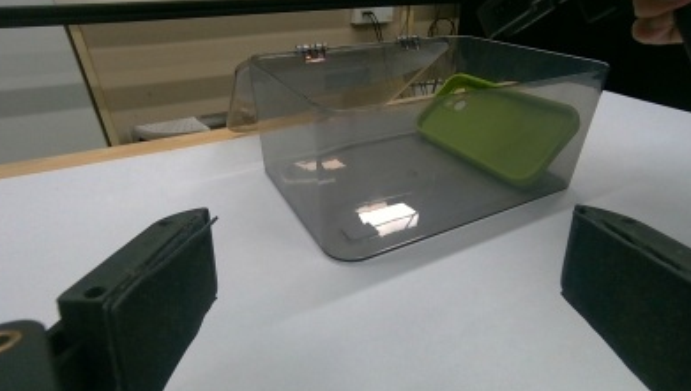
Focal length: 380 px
Okay, the spot at pixel (334, 335) versus the spot at pixel (62, 280): which one's closer to the camera?
spot at pixel (334, 335)

I'd like the distance from the camera to the spot at pixel (357, 20). I need it in meters.
1.461

In this picture, how far from the camera is the spot at pixel (311, 158) in meters?
0.218

